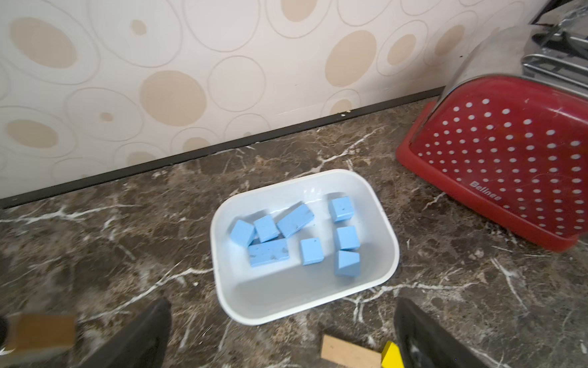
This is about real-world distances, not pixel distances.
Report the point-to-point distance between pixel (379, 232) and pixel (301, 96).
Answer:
approximately 29.3 cm
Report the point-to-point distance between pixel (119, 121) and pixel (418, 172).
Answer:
approximately 53.5 cm
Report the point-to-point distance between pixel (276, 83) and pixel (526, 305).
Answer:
approximately 51.0 cm
